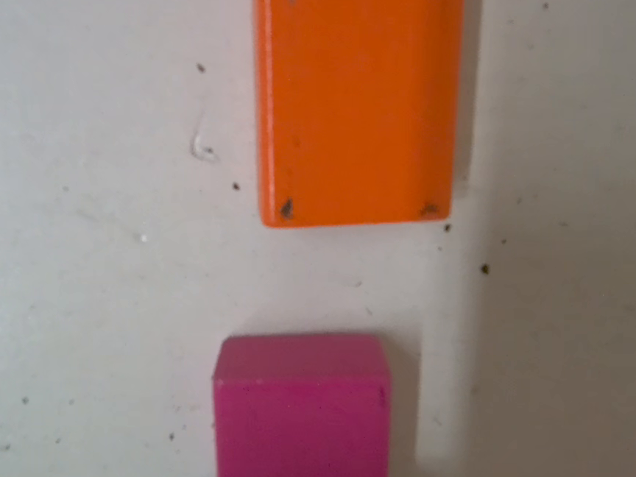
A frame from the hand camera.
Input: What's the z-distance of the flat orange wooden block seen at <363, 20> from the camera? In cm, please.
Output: 7.1 centimetres
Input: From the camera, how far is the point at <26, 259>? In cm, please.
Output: 8.0 centimetres
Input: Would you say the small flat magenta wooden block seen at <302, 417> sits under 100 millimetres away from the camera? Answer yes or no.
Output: Yes
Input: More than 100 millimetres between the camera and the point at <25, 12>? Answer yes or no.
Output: No
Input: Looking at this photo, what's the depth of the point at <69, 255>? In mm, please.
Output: 82 millimetres
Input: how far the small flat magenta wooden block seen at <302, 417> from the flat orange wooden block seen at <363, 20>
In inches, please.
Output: 2.3 inches
